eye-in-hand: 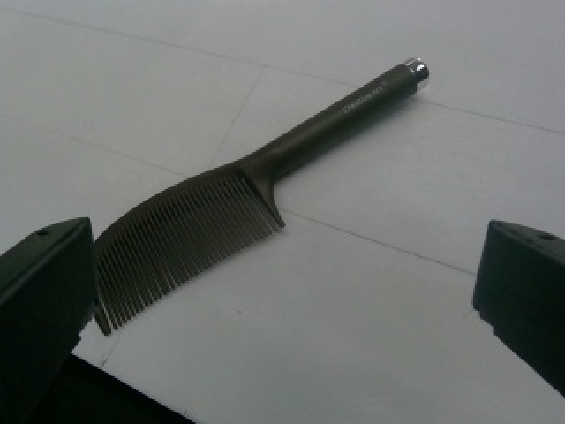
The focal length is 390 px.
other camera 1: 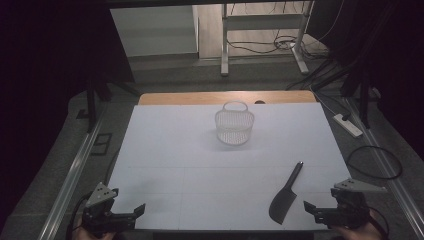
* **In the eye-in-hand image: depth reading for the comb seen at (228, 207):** 204 mm
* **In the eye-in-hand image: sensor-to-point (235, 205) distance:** 204 mm
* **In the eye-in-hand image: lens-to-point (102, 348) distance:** 182 mm
